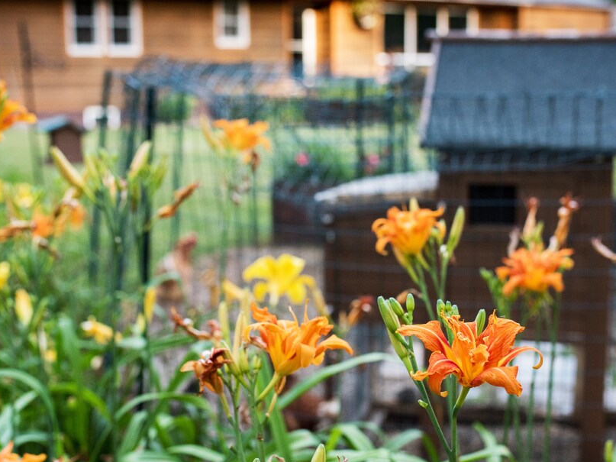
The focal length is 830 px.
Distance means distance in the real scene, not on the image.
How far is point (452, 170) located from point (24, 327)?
1330mm

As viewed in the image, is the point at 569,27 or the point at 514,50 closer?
the point at 514,50

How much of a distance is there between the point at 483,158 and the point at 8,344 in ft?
5.18

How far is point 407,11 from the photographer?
17224 millimetres

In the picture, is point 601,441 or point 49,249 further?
point 601,441

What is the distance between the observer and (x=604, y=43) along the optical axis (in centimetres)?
282

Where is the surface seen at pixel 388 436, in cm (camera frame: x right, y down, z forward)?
(30, 78, 318)

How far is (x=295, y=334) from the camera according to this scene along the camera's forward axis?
83cm

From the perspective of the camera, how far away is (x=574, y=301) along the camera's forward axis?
2.69 meters

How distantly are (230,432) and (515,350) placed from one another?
1278 millimetres

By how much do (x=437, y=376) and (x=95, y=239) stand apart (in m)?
2.11

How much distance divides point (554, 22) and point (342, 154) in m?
14.8

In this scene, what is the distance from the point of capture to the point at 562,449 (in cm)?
318

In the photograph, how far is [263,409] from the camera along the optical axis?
4.75ft

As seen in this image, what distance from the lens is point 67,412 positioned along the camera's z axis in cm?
178

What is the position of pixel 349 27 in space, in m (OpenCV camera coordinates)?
(0.82, -4.05, 16.37)

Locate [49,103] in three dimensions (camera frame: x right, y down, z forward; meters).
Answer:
(-4.30, -2.12, 13.43)

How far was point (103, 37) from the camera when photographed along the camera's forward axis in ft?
45.3

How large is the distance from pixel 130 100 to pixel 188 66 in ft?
10.7

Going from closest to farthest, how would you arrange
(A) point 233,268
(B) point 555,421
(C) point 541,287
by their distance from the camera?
1. (C) point 541,287
2. (B) point 555,421
3. (A) point 233,268

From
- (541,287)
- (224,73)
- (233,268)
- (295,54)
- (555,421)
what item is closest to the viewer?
(541,287)

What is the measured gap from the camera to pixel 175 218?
2.88 metres

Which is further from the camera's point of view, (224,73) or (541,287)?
(224,73)
